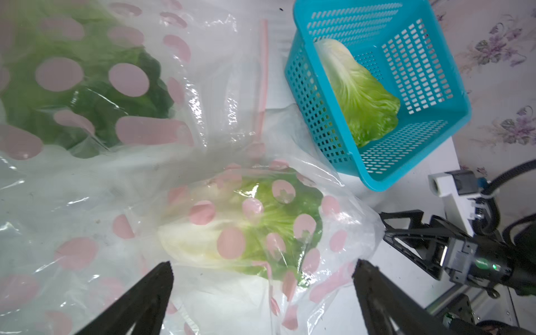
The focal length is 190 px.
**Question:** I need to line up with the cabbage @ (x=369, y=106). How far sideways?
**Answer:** Right: 6.1 inches.

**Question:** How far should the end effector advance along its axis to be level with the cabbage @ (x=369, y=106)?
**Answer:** 8.8 inches.

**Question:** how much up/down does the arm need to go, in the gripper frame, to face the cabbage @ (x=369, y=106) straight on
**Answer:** Up: 1.4 inches.

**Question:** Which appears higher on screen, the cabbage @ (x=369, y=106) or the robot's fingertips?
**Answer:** The cabbage @ (x=369, y=106).

